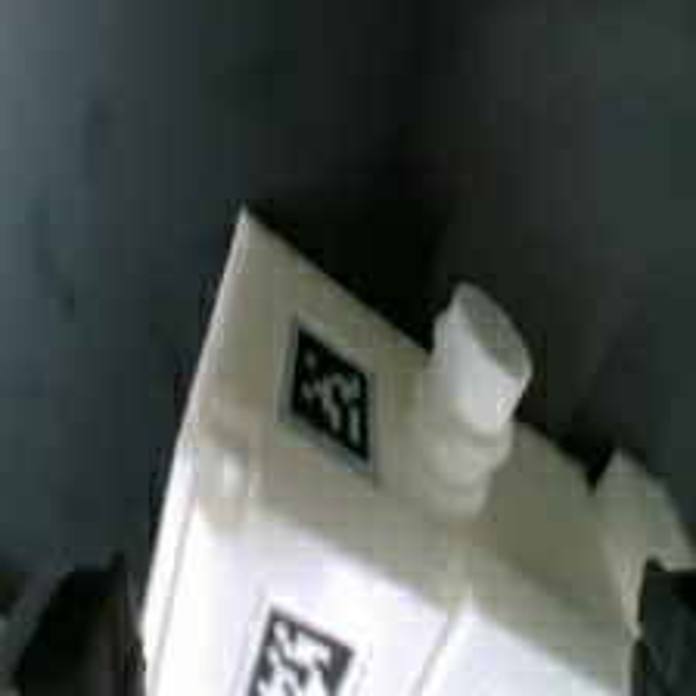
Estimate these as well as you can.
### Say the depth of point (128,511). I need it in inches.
7 in

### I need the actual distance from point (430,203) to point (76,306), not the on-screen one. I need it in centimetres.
11 cm

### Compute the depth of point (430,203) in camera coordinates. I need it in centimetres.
14 cm

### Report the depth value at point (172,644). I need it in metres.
0.11 m

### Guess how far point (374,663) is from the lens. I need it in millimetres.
110 mm

